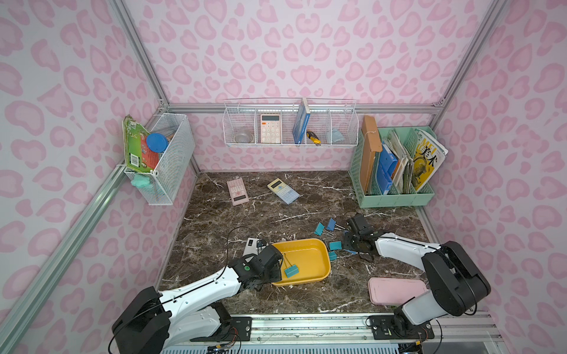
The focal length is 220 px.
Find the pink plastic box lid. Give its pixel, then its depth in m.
(383, 291), 0.802 m
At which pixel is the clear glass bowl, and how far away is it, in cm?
(241, 138), 98.4 cm
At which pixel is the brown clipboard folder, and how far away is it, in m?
(372, 144), 0.851 m
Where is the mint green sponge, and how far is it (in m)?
(139, 180), 0.645 m
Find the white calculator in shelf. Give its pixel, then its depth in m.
(270, 124), 0.955 m
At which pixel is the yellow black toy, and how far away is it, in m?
(311, 135), 0.976 m
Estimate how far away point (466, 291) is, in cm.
44.4
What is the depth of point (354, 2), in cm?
72.4
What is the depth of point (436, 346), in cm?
70.4
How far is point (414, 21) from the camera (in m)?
0.76
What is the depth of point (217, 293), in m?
0.52
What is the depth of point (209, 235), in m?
0.99
